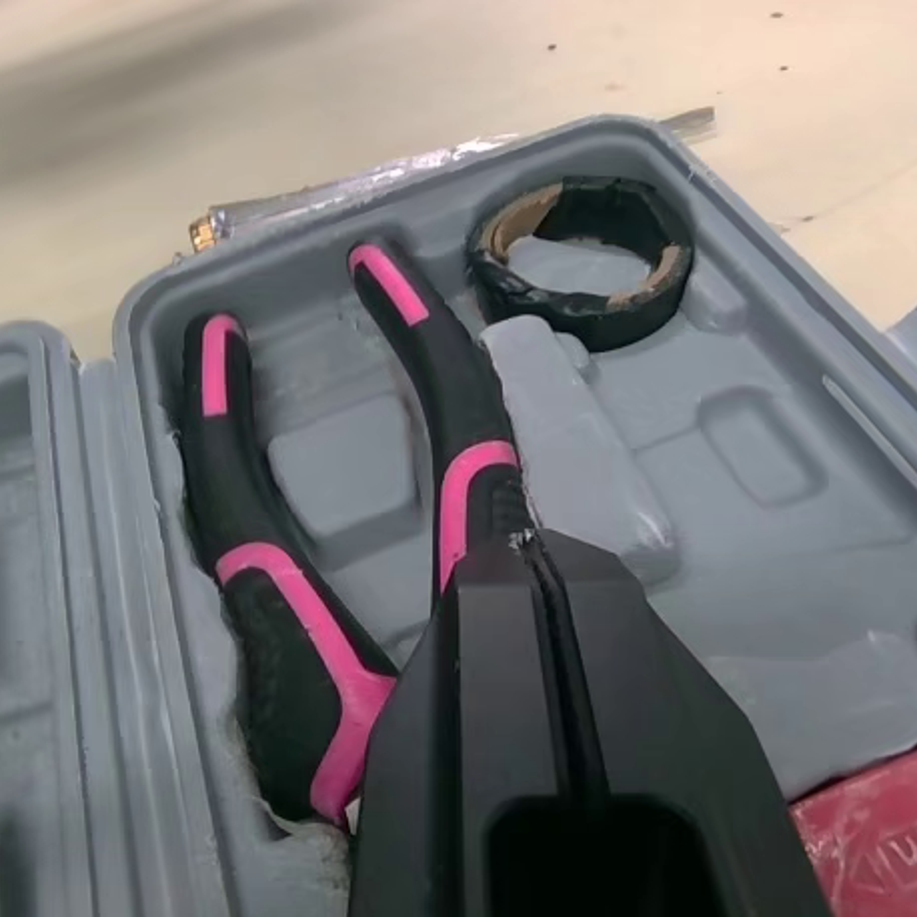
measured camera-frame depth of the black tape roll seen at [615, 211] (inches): 6.3
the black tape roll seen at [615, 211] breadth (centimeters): 4.3
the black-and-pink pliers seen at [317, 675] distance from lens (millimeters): 108
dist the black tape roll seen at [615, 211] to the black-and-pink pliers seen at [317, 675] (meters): 0.111
